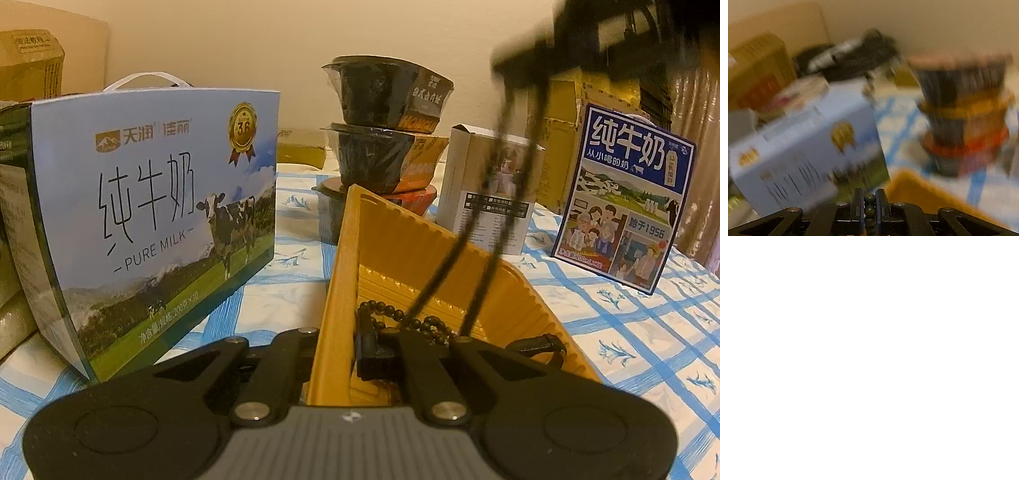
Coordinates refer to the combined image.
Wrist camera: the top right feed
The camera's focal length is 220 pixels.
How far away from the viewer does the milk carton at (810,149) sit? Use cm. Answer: About 34.5 cm.
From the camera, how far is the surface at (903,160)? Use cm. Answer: About 52.8 cm.
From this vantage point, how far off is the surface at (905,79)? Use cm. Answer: About 93.9 cm.
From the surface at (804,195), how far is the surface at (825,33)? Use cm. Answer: About 128.1 cm.
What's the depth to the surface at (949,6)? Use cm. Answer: About 97.3 cm.
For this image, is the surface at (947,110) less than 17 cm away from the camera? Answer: No.
